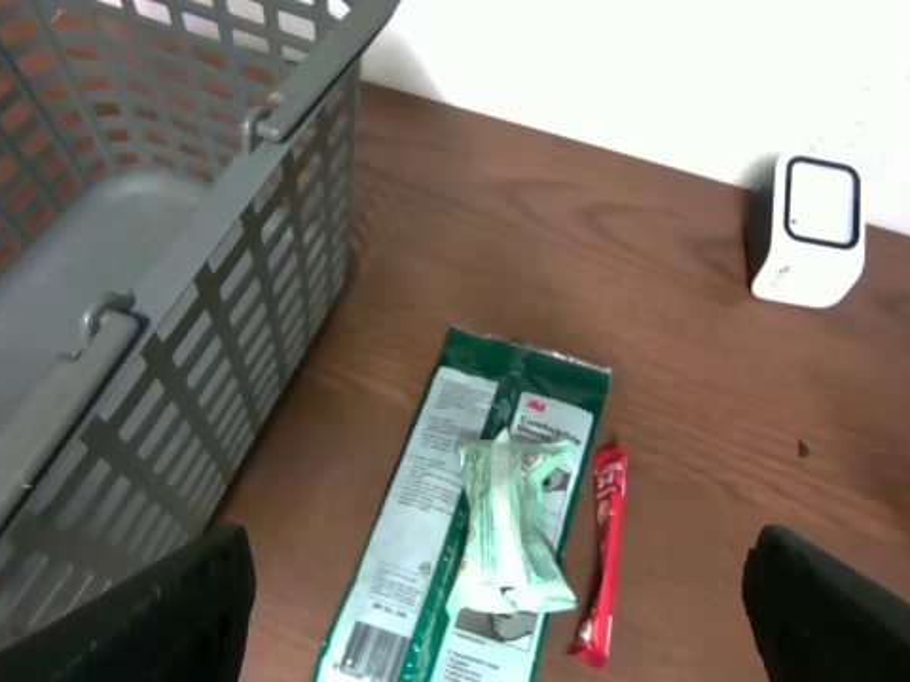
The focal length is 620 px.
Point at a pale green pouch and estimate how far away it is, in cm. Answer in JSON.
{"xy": [510, 576], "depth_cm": 39.0}
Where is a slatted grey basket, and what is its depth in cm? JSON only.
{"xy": [122, 131], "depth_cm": 49.9}
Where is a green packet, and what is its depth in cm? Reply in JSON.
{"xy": [522, 389], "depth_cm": 49.5}
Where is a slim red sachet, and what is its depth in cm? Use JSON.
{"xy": [590, 646], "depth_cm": 40.0}
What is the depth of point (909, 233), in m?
0.67
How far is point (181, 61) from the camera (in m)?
0.42
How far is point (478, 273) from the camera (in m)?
0.56
